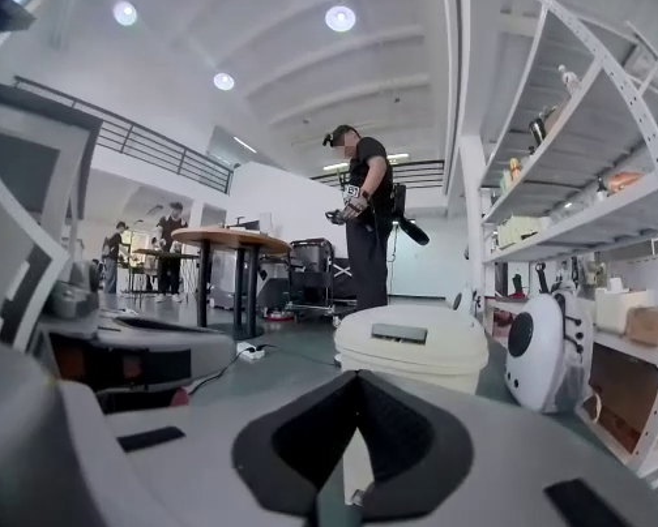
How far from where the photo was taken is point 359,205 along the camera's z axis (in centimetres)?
101.5

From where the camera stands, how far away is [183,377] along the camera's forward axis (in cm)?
9.4

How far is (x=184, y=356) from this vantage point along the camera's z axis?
3.83 inches

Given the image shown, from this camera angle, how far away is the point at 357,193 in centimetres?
101.4

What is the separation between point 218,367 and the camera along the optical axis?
0.379 feet

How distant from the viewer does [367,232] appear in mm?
1178

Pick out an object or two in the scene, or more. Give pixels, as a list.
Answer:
- bin [411, 343]
